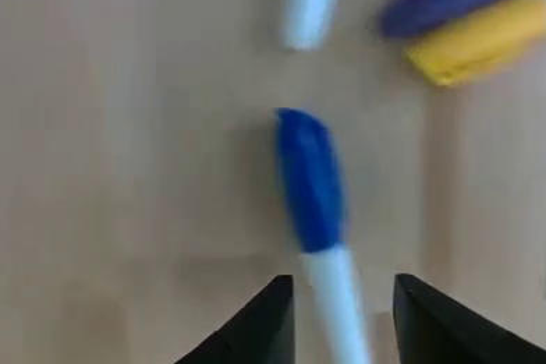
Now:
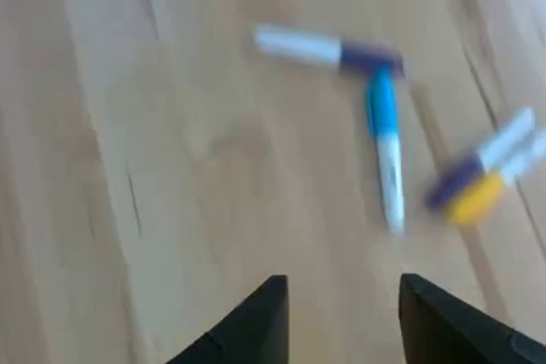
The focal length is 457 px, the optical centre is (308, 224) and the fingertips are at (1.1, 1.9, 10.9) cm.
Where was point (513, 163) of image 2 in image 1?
out of view
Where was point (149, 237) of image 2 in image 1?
out of view
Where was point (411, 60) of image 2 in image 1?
out of view
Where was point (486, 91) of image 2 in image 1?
out of view
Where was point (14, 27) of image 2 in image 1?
out of view
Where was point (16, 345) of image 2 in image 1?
out of view
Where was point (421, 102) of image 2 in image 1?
out of view
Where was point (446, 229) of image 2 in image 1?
[402, 78]
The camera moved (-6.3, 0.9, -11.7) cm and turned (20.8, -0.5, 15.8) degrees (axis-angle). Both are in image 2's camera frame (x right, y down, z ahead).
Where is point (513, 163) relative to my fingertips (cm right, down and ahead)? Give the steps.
Same point in image 1: out of view, so can't triangulate
Estimated depth ≈ 25.9 cm
Right of the camera = (x − centre x) × depth / focal length = (513 − 308) × 25.9 / 457 = 11.6 cm
Down from the camera = (y − centre y) × depth / focal length = (163 − 224) × 25.9 / 457 = -3.5 cm
From the fingertips = (right, down, depth) − fingertips = (11.6, -3.5, 25.9) − (1.1, 1.9, 10.9) = (10.5, -5.4, 15.0) cm
Between the fingers? no
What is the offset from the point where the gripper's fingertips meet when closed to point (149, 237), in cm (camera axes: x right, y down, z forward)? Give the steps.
Same point in image 1: out of view, so can't triangulate
Estimated depth ≈ 23.5 cm
Right of the camera = (x − centre x) × depth / focal length = (149 − 308) × 23.5 / 457 = -8.2 cm
Down from the camera = (y − centre y) × depth / focal length = (237 − 224) × 23.5 / 457 = 0.7 cm
From the fingertips = (right, down, depth) − fingertips = (-8.2, 0.7, 23.5) − (1.1, 1.9, 10.9) = (-9.3, -1.2, 12.6) cm
Between the fingers? no
